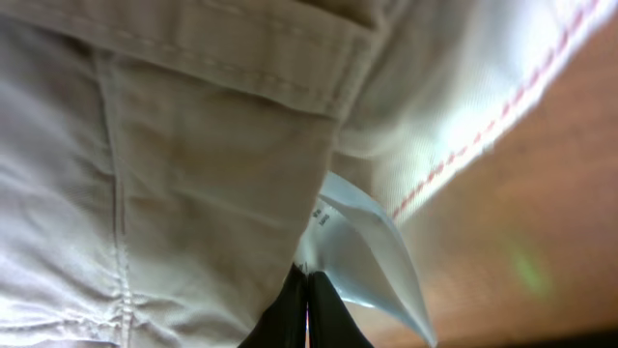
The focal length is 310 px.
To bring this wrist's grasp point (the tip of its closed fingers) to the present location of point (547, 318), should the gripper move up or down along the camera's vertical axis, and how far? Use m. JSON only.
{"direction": "down", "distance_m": 0.033}

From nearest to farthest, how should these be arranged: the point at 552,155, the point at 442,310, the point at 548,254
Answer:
1. the point at 552,155
2. the point at 548,254
3. the point at 442,310

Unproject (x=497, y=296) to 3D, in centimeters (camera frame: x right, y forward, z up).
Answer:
(8.3, 13.5, -5.4)

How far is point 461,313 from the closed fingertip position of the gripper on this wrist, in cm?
8.9

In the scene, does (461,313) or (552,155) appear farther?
(461,313)

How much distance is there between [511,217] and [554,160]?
23 mm

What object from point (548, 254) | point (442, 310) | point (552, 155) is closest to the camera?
point (552, 155)

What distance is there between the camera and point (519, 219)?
105 millimetres

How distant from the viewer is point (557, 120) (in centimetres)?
8.1

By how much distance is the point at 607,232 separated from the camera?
111 mm

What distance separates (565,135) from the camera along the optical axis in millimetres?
84

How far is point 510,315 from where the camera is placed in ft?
0.472

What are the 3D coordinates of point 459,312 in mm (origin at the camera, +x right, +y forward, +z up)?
(69, 140, -63)

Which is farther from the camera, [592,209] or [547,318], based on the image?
[547,318]

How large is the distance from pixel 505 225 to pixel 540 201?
0.043 feet

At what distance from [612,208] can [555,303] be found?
62 mm

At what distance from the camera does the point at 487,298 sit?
0.442ft

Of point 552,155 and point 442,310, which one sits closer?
point 552,155

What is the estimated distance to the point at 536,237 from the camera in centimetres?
11.1

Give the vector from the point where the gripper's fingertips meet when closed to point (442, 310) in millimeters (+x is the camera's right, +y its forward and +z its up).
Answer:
(61, 44, -26)

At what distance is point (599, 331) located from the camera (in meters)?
0.144

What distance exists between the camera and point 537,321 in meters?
0.146

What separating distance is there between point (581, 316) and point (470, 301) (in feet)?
0.193

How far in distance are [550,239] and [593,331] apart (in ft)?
0.238

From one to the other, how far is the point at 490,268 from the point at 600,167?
51 millimetres

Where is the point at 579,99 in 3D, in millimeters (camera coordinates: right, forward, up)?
(68, 77, 18)
